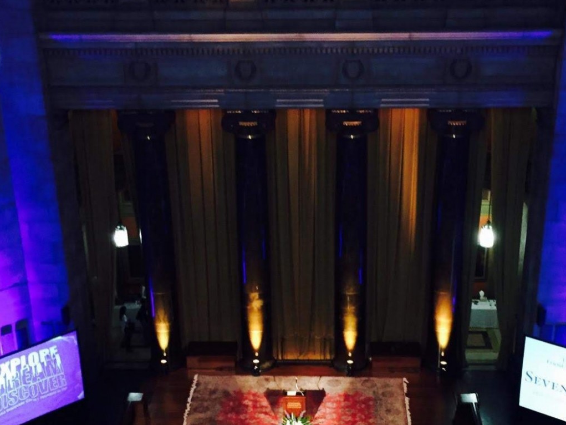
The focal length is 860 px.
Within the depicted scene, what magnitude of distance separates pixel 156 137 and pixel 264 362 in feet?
18.0

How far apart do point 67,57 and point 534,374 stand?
1037 cm

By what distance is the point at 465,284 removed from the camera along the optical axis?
17975mm

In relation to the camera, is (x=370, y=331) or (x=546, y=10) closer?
(x=546, y=10)

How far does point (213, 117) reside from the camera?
17596 millimetres

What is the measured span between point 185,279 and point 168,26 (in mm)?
5772

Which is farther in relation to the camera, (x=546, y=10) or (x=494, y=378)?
(x=494, y=378)

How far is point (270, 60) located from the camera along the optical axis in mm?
15871

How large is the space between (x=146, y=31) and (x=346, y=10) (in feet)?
12.0

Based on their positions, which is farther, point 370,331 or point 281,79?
point 370,331

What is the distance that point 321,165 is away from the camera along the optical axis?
58.6 feet

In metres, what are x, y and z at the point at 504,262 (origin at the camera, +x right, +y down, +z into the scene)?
(4.68, 1.06, 18.16)

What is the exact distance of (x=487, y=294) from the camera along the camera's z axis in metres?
20.1

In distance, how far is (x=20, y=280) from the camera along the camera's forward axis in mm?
17101

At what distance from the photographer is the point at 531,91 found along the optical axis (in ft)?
52.0

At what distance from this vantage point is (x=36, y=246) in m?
17.1

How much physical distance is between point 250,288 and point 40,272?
422cm

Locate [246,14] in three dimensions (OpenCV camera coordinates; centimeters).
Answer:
(-65, -355, 1557)

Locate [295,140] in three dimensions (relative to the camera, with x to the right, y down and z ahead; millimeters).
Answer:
(262, -1465, 17699)

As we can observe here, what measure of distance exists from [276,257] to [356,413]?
375 centimetres

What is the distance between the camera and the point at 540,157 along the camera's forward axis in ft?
54.2
